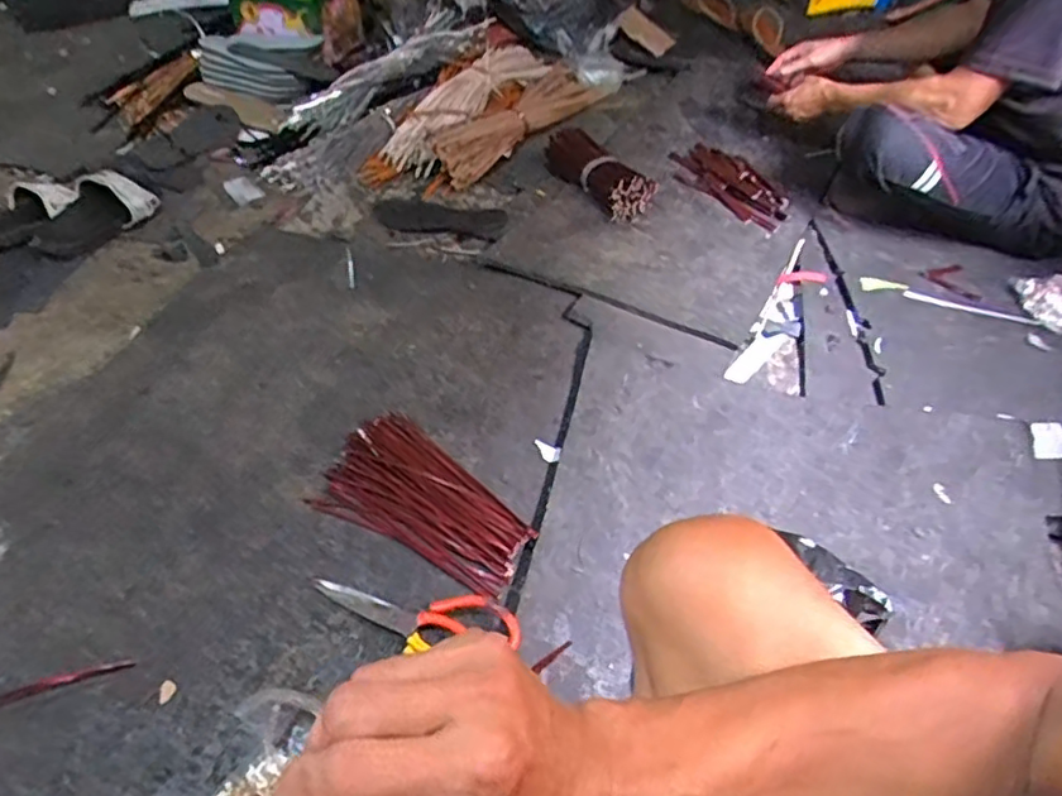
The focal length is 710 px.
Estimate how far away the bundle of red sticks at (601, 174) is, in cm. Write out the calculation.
Edges: (548, 139), (646, 209)
True size ≈ 22.7 cm
Size in pixels = √((646 - 548)² + (209 - 139)²) = 120 px
Distance from the camera = focal length × true size / size in pixels = 710 × 22.7 / 120 = 134.3 cm
